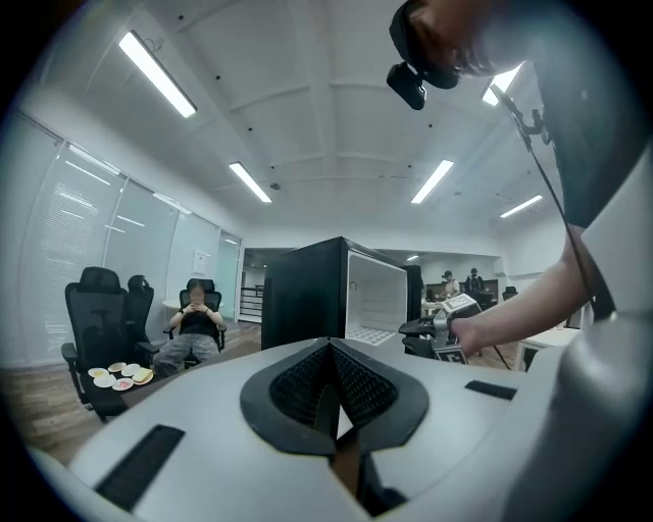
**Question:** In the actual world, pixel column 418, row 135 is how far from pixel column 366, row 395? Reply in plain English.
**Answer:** They're about 3.4 m apart.

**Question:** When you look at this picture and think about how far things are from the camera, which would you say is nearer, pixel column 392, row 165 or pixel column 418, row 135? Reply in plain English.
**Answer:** Should be pixel column 418, row 135.

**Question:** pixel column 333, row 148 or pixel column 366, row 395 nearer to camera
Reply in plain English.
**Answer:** Pixel column 366, row 395 is nearer the lens.

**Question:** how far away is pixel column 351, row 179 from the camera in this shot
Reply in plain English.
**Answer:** It's about 3.3 m away.

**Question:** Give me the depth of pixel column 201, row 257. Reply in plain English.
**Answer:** It's 2.6 m away.

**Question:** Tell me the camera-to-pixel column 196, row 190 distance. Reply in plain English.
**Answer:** The camera is 2.4 m from pixel column 196, row 190.

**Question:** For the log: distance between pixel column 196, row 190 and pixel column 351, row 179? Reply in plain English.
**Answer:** It's about 3.4 m.

